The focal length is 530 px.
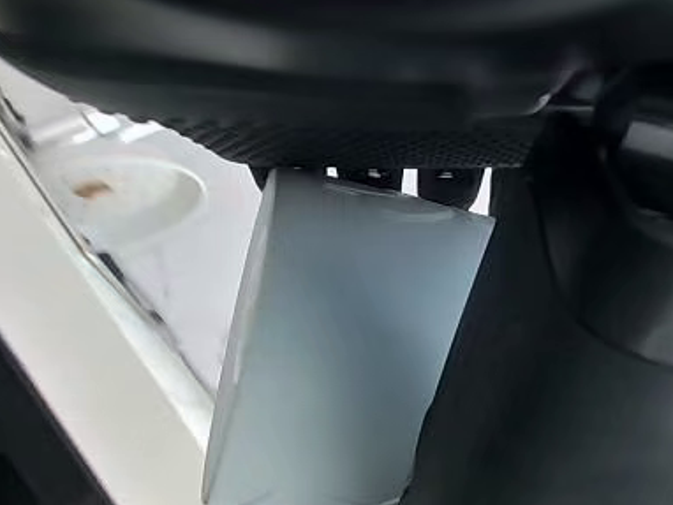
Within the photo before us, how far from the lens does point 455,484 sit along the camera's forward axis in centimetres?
7.7

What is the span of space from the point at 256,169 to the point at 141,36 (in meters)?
0.058

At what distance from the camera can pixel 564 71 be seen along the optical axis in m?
0.052

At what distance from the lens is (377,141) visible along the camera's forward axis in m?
0.090

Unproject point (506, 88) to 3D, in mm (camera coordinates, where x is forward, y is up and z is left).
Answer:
(55, 18, -18)

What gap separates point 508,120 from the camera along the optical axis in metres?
0.071

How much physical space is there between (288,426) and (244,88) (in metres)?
0.066

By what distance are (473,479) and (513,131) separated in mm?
51

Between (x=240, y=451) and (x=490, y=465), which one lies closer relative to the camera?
(x=490, y=465)

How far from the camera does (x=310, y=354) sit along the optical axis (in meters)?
0.102

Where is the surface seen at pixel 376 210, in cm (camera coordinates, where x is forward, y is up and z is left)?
(10.2, 0.8, -0.8)

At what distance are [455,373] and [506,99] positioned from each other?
4.1 centimetres

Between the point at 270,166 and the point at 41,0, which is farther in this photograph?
the point at 270,166

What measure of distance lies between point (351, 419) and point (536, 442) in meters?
0.042

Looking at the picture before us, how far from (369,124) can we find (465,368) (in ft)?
0.120

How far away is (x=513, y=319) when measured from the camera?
65mm

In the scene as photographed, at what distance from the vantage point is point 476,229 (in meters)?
0.100

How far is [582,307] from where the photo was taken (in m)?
0.057

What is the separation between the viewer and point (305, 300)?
0.102 m

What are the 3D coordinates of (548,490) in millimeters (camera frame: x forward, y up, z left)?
(67, -31, -28)
